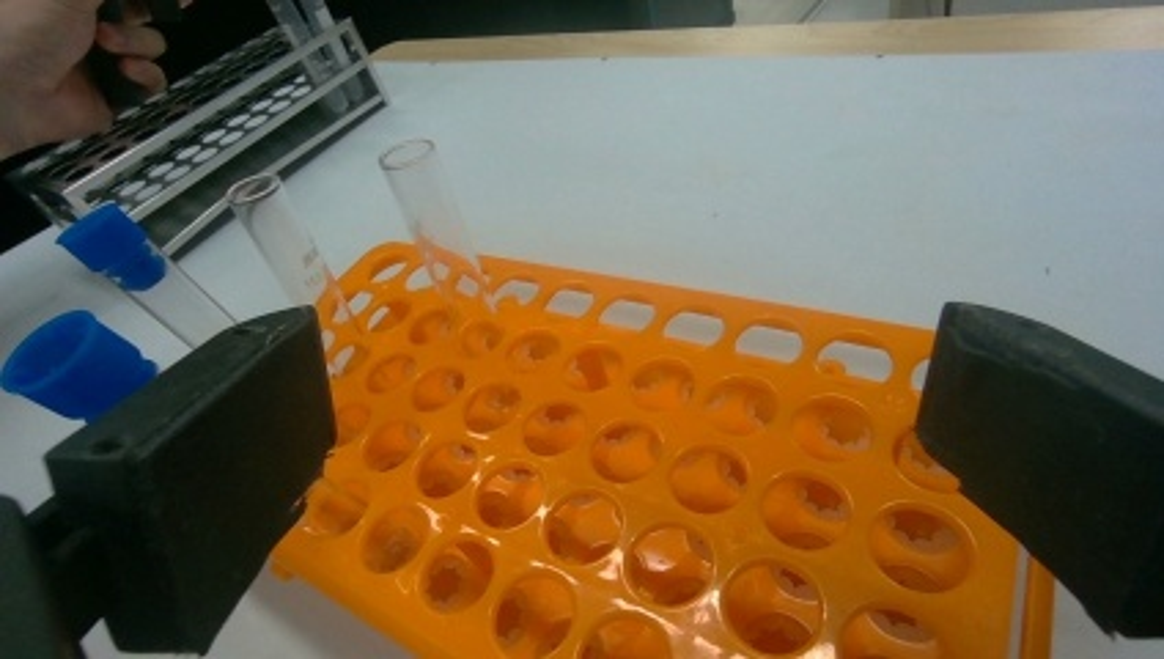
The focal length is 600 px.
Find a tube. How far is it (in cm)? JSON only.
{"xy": [410, 160], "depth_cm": 15.1}
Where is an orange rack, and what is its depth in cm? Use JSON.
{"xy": [632, 479], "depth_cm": 14.9}
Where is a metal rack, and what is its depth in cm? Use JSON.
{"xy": [275, 97], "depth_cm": 45.2}
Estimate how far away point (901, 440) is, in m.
0.14
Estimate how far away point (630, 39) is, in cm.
53.9
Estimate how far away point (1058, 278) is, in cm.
21.1
